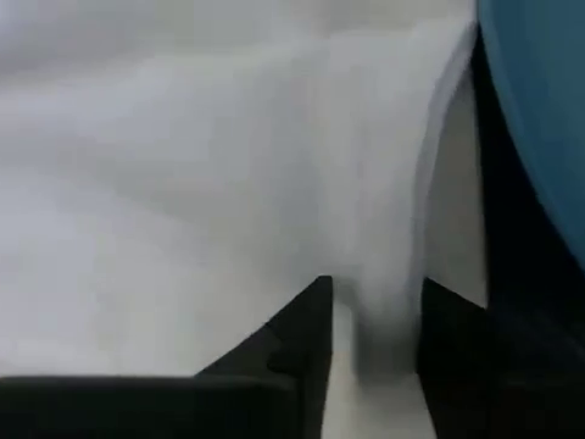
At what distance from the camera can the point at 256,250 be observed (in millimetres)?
119

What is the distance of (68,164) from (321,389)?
103 millimetres

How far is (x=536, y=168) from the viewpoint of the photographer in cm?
8.2

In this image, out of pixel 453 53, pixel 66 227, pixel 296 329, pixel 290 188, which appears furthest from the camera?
pixel 66 227

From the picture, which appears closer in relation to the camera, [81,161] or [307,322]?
[307,322]

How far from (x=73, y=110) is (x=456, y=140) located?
0.112 meters

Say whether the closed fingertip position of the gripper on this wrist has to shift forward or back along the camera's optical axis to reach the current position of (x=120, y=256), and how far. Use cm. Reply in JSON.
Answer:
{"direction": "forward", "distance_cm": 2.2}

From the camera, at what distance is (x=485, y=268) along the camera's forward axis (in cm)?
9.9

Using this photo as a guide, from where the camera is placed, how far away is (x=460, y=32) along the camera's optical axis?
3.55 inches

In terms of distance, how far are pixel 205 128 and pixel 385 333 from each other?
0.077m

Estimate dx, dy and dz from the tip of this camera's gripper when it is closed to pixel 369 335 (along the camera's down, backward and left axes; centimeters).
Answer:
(1.3, -0.1, 0.0)

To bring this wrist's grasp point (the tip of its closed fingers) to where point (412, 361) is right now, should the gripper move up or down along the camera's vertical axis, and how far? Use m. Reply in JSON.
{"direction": "down", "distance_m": 0.019}

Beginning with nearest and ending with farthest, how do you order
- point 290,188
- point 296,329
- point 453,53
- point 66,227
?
point 296,329 < point 453,53 < point 290,188 < point 66,227

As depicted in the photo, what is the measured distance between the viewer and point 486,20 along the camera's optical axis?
80 mm

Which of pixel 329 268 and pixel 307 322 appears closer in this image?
pixel 307 322

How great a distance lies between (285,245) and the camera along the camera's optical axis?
0.378 ft

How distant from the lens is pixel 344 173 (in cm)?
10.5

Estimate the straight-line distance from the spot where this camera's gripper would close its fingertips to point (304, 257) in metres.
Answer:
0.021

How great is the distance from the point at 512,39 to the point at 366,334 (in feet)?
0.266

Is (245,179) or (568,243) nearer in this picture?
(568,243)

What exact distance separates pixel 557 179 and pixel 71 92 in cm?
13.6

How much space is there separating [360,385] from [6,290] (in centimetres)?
11.9

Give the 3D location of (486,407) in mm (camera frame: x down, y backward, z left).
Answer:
(29, -57, -30)

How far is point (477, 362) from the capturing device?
60 millimetres

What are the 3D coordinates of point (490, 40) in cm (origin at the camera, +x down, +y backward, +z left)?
(-3.8, -8.1, -4.3)

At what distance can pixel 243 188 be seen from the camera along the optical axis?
0.116 meters

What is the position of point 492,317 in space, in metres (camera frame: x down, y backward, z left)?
(0.019, -0.072, -0.039)
